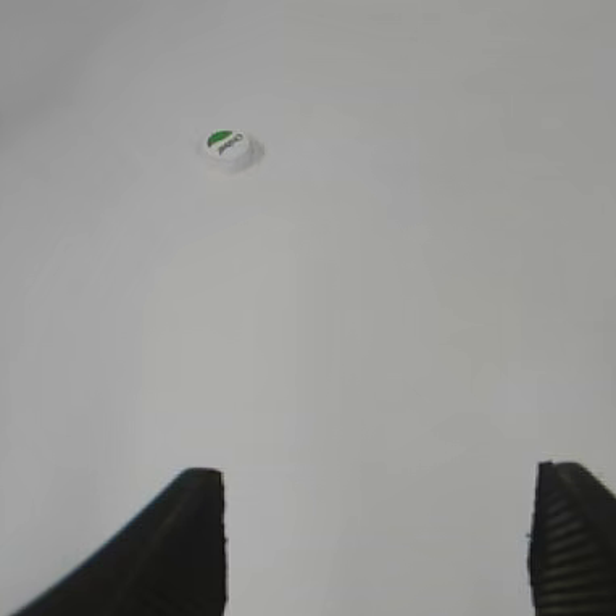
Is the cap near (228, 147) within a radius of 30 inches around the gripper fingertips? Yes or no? Yes
